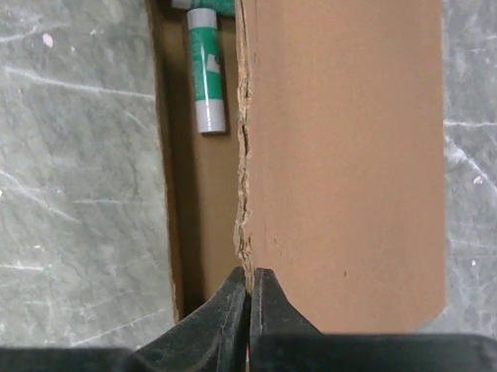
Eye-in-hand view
Is the cardboard near x=341, y=138 at a distance of less than 0.4 metres from the tips of the gripper fingers?
Answer:
yep
